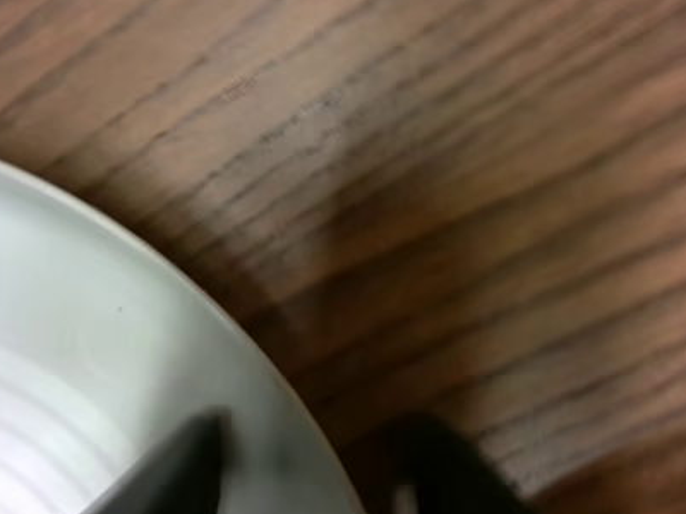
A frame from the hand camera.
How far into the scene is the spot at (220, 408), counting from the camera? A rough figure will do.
9 cm.
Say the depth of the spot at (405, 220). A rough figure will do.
10 cm.
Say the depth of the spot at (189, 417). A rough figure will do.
10 cm.
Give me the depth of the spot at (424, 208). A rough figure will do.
9 cm.
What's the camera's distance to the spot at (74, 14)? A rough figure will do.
9 cm.
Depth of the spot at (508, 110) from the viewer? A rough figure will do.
9 cm.
